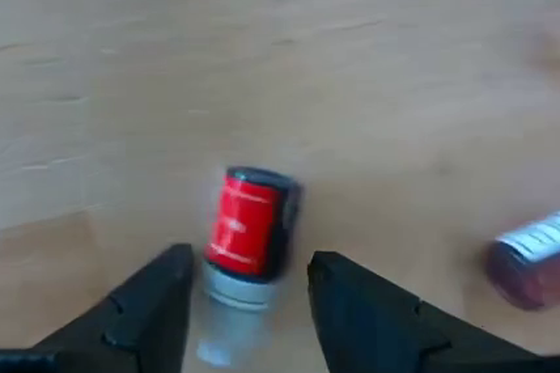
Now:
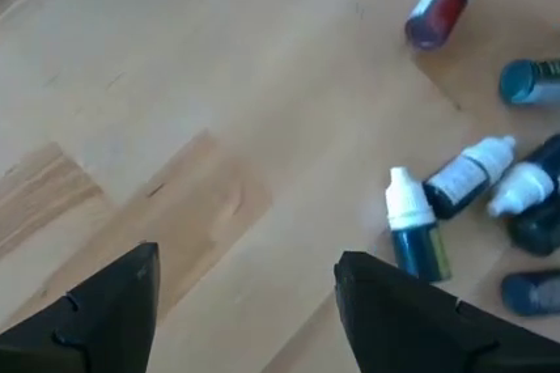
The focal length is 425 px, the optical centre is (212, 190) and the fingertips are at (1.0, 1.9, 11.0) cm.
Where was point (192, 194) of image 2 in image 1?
[21, 286]
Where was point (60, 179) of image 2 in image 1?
out of view
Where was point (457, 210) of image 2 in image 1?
out of view
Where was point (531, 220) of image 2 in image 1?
out of view
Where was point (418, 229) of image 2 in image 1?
out of view
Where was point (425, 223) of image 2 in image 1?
out of view
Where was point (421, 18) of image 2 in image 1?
[522, 269]
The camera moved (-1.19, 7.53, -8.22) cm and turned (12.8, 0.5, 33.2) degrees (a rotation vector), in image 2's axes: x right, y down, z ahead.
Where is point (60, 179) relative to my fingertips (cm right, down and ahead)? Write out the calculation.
Match in image 1: out of view, so can't triangulate
Estimated depth: about 17.2 cm
Right of the camera = (x - centre x) * depth / focal length = (60 - 212) * 17.2 / 425 = -6.2 cm
Down from the camera = (y - centre y) * depth / focal length = (179 - 190) * 17.2 / 425 = -0.4 cm
Offset = (right, down, depth) - fingertips = (-6.2, -0.4, 17.2) - (1.0, 1.9, 11.0) = (-7.2, -2.3, 6.2) cm
Between the fingers? no
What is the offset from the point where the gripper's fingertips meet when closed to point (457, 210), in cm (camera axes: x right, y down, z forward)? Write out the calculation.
Match in image 1: out of view, so can't triangulate
Estimated depth: about 17.2 cm
Right of the camera = (x - centre x) * depth / focal length = (457 - 212) * 17.2 / 425 = 9.9 cm
Down from the camera = (y - centre y) * depth / focal length = (210 - 190) * 17.2 / 425 = 0.8 cm
Offset = (right, down, depth) - fingertips = (9.9, 0.8, 17.2) - (1.0, 1.9, 11.0) = (8.9, -1.1, 6.2) cm
Between the fingers? no
